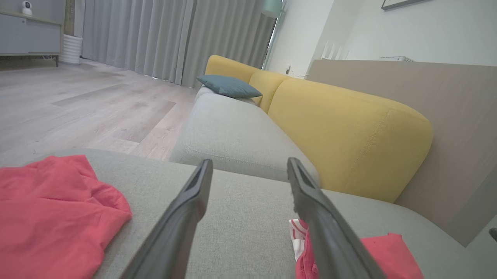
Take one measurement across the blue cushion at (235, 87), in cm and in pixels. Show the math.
Actual size ≈ 63.9 cm
Edges: (197, 77), (261, 95)
Size in the image = √((261 - 197)² + (95 - 77)²) = 66 px
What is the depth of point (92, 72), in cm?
240.1
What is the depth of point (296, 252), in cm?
28.3
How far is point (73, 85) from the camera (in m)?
1.759
